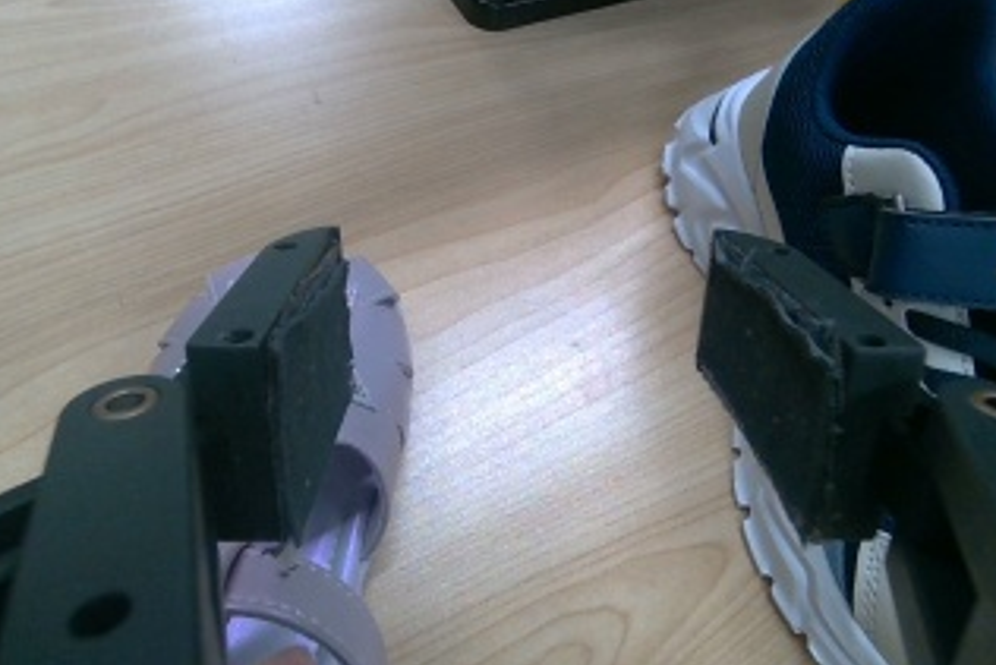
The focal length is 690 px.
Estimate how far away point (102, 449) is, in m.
0.067
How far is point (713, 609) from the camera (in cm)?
18.9
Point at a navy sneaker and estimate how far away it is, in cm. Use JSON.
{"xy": [868, 156], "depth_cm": 17.0}
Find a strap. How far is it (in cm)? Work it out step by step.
Pixel: (956, 260)
Opposite edges: (972, 305), (975, 214)
Span in pixels = sqrt((975 - 972)^2 + (305 - 214)^2) = 91 px
Actual span ≈ 2.0 cm
Distance = focal length * actual span / span in pixels = 690 * 2.0 / 91 = 15.2 cm
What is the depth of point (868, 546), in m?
0.165
